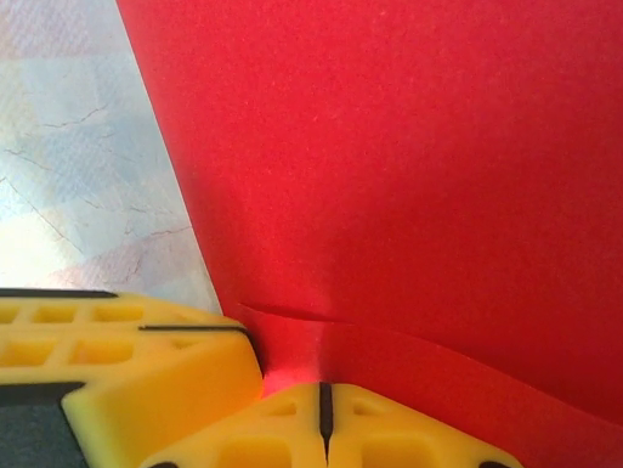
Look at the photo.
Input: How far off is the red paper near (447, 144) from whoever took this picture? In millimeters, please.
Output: 57 mm
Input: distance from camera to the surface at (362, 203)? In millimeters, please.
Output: 69 mm
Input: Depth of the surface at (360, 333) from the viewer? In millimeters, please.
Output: 80 mm
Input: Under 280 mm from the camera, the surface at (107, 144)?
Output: yes
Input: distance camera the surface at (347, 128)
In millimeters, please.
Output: 66 mm
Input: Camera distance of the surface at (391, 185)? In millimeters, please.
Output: 65 mm
